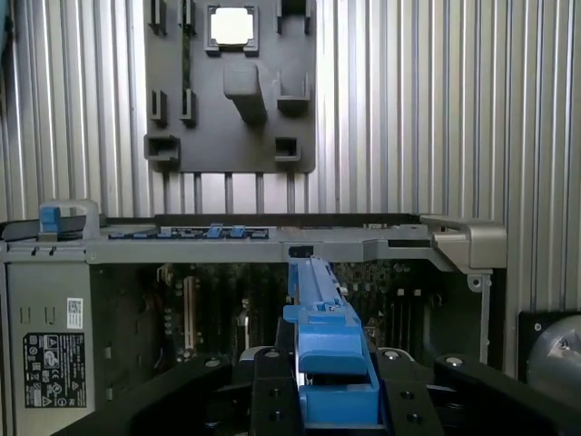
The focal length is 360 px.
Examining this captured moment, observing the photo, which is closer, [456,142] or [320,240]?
[320,240]

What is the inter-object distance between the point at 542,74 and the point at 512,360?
0.384m

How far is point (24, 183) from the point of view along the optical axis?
450mm

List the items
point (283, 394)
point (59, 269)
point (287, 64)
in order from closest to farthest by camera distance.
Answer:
point (283, 394)
point (59, 269)
point (287, 64)

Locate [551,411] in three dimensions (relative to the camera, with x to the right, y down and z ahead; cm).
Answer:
(6.2, 4.5, 8.4)

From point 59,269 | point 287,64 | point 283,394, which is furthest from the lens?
point 287,64

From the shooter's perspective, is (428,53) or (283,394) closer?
(283,394)

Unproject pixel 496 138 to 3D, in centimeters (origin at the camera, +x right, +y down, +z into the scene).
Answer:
(26.9, -11.1, 46.6)

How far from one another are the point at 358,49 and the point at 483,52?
165 mm

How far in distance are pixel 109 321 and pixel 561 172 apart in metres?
0.566

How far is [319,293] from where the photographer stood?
16.2 centimetres

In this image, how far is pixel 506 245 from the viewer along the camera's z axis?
303 millimetres

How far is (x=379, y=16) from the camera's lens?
0.464 metres

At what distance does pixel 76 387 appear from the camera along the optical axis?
29.5 cm

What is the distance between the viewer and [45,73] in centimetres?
44.9

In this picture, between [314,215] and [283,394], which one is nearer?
[283,394]

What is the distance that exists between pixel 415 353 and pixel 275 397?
1.352 ft

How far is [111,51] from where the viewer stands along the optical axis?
45.1 centimetres

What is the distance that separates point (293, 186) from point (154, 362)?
0.272m

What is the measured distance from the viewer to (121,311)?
34.7cm

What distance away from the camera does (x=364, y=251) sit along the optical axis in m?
0.293

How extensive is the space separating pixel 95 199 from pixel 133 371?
8.60 inches

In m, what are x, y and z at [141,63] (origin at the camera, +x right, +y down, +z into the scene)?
(-0.189, -0.203, 0.452)
